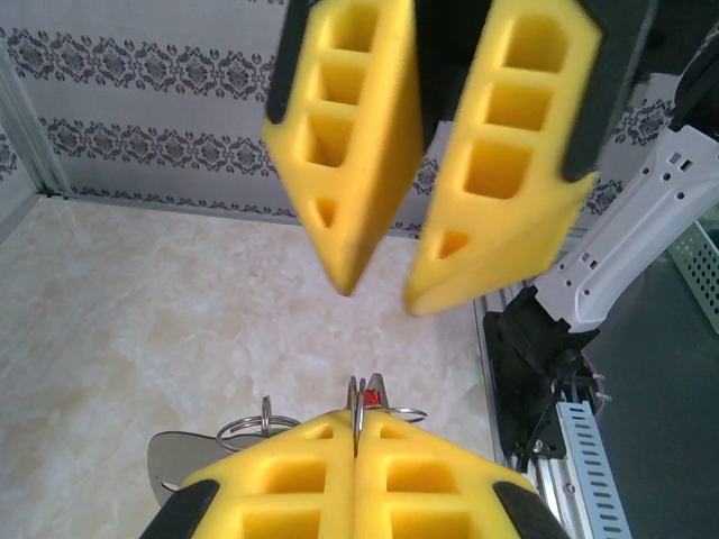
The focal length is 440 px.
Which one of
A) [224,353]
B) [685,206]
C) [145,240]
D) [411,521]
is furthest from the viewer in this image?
[145,240]

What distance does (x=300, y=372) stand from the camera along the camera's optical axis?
0.54 m

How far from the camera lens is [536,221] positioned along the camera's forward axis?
0.254 feet

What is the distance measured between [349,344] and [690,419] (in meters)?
0.43

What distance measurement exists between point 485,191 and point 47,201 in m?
0.83

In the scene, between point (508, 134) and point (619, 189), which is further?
point (619, 189)

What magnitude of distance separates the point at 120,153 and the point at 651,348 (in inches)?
34.30

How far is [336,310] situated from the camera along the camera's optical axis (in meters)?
0.61

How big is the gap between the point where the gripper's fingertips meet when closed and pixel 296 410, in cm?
43.8

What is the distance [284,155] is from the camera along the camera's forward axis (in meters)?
0.09

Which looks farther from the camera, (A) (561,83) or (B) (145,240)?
(B) (145,240)

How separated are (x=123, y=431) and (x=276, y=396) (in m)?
0.17

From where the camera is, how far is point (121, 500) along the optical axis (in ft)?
1.41

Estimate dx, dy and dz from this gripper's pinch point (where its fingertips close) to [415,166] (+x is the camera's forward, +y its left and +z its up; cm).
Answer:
(3.1, -1.7, 6.4)

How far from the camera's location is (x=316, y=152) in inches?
3.83

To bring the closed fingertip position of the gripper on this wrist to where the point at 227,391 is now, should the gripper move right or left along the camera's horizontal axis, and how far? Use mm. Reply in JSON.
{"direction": "left", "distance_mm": 147}

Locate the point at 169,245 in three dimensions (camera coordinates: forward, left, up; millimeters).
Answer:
(676, 281, 43)

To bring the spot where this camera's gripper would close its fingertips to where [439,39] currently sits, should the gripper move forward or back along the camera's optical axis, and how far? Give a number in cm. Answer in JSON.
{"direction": "forward", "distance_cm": 2.3}

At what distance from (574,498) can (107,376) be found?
0.54m

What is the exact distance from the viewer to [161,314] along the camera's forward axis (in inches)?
23.07

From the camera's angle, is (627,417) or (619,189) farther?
(619,189)

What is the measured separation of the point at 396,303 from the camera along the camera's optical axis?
0.63 metres

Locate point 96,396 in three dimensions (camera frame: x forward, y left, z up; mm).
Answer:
(501, 293, -142)

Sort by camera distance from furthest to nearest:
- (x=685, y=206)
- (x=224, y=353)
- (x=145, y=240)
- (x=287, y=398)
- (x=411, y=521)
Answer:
(x=145, y=240) → (x=224, y=353) → (x=287, y=398) → (x=685, y=206) → (x=411, y=521)

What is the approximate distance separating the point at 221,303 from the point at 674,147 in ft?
1.72

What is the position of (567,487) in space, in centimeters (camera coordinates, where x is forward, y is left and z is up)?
(46.9, -23.1, -23.0)

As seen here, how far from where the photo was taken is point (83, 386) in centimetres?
50.8
